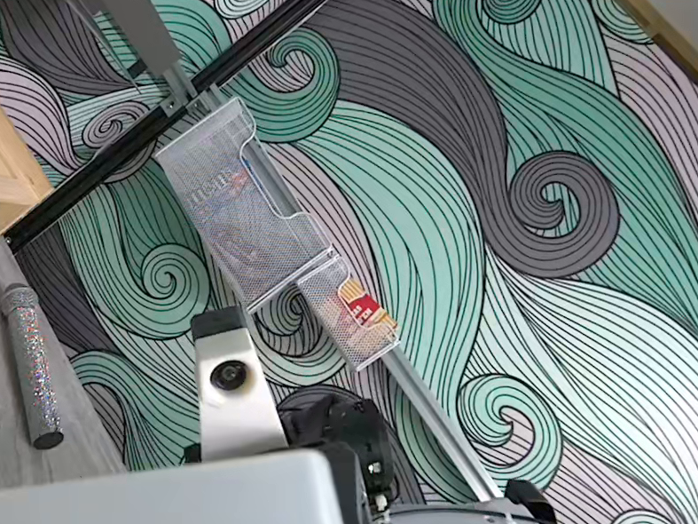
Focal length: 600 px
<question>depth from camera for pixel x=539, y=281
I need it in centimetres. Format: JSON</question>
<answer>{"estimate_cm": 94.5}</answer>
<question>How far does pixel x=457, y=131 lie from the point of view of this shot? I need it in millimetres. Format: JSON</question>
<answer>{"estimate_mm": 967}</answer>
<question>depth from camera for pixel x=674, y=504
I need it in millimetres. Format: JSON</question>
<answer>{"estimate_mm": 917}</answer>
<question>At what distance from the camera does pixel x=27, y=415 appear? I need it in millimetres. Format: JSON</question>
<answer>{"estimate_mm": 648}</answer>
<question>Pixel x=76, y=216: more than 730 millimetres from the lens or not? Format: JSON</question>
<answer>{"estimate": true}</answer>
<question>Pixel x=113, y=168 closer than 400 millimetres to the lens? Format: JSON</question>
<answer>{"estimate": false}</answer>
